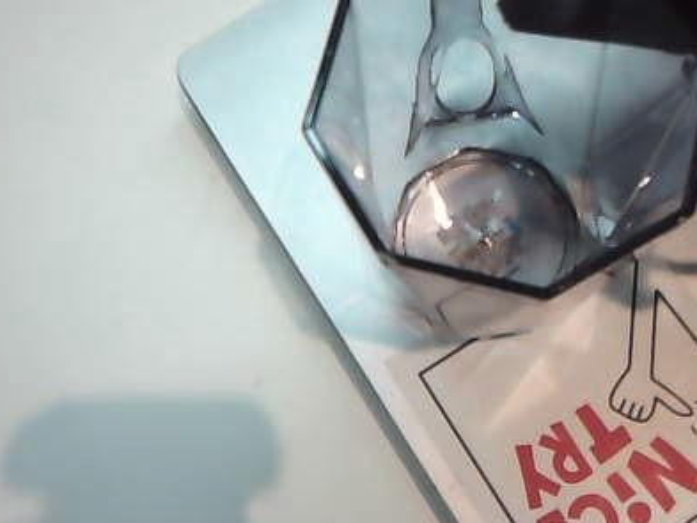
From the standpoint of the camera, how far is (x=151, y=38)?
31.1 cm

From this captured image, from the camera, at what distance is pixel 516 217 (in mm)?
255

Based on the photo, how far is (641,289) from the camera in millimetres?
248

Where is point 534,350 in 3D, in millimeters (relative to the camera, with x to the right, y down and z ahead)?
(57, 27, 247)

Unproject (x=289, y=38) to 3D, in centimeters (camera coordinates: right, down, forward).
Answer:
(-2.0, -7.8, 28.1)

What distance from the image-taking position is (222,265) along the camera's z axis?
0.940ft

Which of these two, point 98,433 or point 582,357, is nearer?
point 582,357

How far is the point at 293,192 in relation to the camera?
0.877ft

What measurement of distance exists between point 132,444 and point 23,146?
0.394ft

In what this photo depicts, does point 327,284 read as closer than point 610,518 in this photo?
No

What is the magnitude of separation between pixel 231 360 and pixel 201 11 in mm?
136

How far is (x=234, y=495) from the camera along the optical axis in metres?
0.267

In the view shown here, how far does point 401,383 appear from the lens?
249 mm

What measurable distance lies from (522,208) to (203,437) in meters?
0.130

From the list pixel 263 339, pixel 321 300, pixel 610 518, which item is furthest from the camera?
pixel 263 339

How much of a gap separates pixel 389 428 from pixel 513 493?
0.154 feet

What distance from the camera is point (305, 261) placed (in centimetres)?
26.2

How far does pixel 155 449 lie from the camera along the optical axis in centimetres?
27.4

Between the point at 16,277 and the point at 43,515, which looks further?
the point at 16,277

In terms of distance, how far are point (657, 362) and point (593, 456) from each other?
34mm

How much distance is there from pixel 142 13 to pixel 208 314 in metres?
0.124

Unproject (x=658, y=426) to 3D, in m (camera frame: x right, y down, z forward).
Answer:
(0.092, 0.049, 0.238)

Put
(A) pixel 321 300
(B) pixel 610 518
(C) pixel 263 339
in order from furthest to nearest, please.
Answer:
1. (C) pixel 263 339
2. (A) pixel 321 300
3. (B) pixel 610 518
